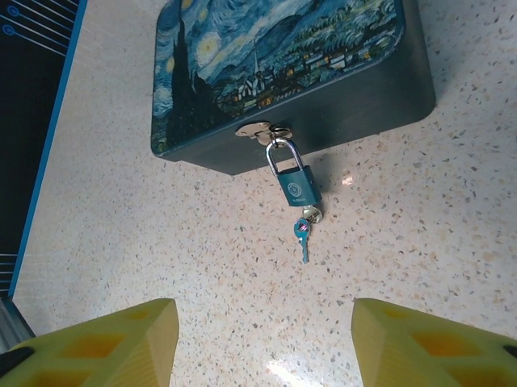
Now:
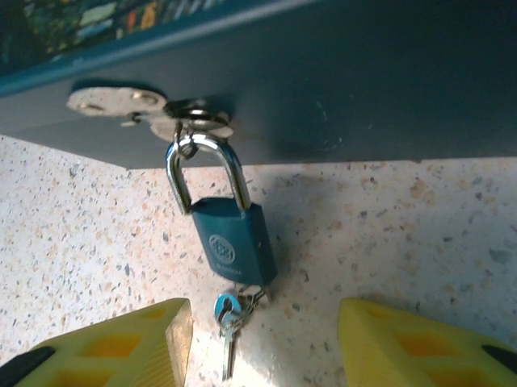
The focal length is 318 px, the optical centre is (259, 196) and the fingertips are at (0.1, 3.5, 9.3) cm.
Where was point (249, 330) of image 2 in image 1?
[313, 235]
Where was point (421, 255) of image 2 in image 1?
[386, 174]
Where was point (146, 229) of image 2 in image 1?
[249, 204]
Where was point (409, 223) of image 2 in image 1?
[379, 162]
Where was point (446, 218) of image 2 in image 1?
[394, 155]
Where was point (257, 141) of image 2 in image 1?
[302, 138]
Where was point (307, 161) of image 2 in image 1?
[328, 146]
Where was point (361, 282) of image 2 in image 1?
[363, 194]
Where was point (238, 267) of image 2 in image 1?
[303, 196]
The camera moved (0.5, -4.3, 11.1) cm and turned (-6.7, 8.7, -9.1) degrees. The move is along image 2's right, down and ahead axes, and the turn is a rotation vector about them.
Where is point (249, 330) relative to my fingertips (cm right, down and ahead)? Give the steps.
Same point in image 1: (313, 235)
Lens distortion: small
With the camera's turn undone = (313, 235) rotated by (6.7, -8.7, 9.1) degrees = (260, 202)
Parallax in y = 202 − 330 = -128 px
Pixels from centre = 202 − 196 = 6 px
Depth = (focal length × move down − pixels from centre × move ahead) ÷ parallax = (318 × (-4.3) − 6 × 11.1) ÷ (-128) = (-1367.4 − 66.6) ÷ (-128) = -1434 ÷ (-128) = 11.2 cm
Right of the camera = (x − centre x) × depth ÷ focal length = (249 − 259) × 11.2 ÷ 318 = -0.4 cm
Down from the camera = (y − centre y) × depth ÷ focal length = (330 − 196) × 11.2 ÷ 318 = 4.7 cm
Offset = (right, down, depth) − fingertips = (-0.4, 4.7, 11.2) − (0.1, 3.5, 9.3) = (-0.5, 1.2, 1.9) cm
Between the fingers? no
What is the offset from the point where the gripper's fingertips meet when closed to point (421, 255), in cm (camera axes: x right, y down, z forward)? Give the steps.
Same point in image 1: (386, 174)
Lens distortion: small
With the camera's turn undone = (386, 174) rotated by (6.7, -8.7, 9.1) degrees = (339, 154)
Parallax in y = 154 − 255 = -101 px
Pixels from centre = 154 − 196 = -42 px
Depth = (focal length × move down − pixels from centre × move ahead) ÷ parallax = (318 × (-4.3) − (-42) × 11.1) ÷ (-101) = (-1367.4 − (-466.2)) ÷ (-101) = -901.2 ÷ (-101) = 8.9 cm
Right of the camera = (x − centre x) × depth ÷ focal length = (421 − 259) × 8.9 ÷ 318 = 4.5 cm
Down from the camera = (y − centre y) × depth ÷ focal length = (255 − 196) × 8.9 ÷ 318 = 1.7 cm
Offset = (right, down, depth) − fingertips = (4.5, 1.7, 8.9) − (0.1, 3.5, 9.3) = (4.4, -1.8, -0.4) cm
Between the fingers? maybe
